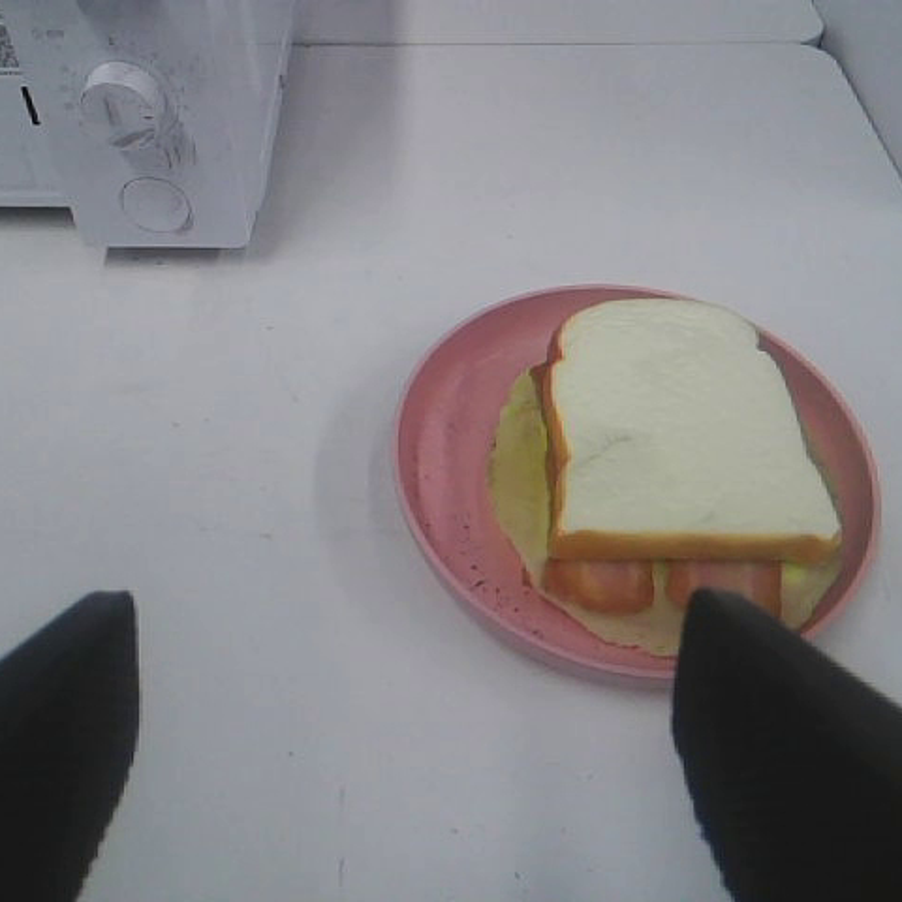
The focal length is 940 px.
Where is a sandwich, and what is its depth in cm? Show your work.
Location: (654, 474)
Edge pixels: (511, 542), (797, 423)
Apparent size = √((797 − 511)² + (542 − 423)²) = 310 px
True size ≈ 12.8 cm
Distance from the camera = focal length × true size / apparent size = 940 × 12.8 / 310 = 38.8 cm
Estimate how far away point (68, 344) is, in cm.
50.0
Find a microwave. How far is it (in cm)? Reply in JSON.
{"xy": [128, 113], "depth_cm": 43.7}
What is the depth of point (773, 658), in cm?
9.8
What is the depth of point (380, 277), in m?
0.53
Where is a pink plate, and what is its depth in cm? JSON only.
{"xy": [457, 389], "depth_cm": 46.2}
